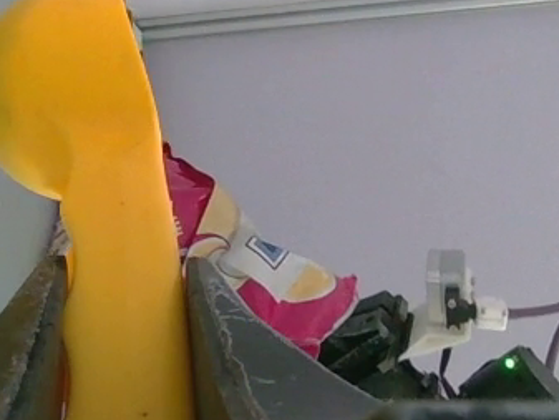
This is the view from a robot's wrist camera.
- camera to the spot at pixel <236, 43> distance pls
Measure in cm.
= 102.5
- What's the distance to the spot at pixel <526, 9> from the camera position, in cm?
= 102.0
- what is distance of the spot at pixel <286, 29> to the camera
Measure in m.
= 1.024
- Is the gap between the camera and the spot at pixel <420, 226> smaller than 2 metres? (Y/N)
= Y.
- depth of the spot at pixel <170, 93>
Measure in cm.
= 102.5
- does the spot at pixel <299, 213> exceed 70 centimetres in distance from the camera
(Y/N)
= Y.
